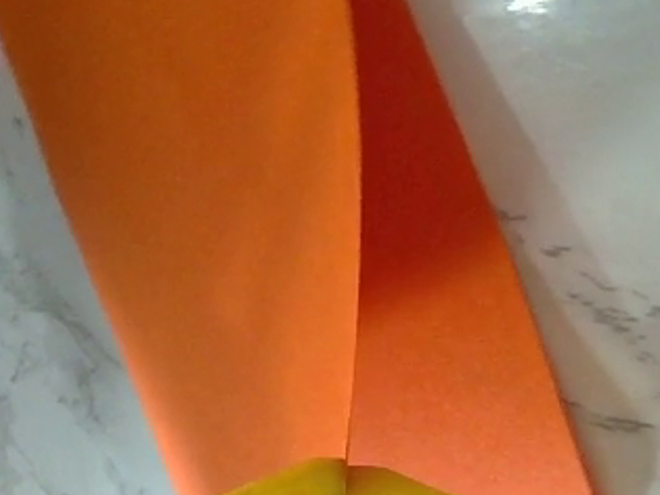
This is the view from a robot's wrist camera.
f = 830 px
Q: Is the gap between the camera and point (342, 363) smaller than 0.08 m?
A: No.
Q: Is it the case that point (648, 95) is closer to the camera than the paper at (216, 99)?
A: Yes.
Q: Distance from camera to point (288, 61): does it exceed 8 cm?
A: Yes.
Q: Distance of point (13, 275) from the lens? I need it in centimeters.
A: Point (13, 275) sits about 20.8 cm away.
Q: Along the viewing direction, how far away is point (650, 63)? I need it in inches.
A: Approximately 3.0 in.
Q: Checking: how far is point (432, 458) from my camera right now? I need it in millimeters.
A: It's about 119 mm away.
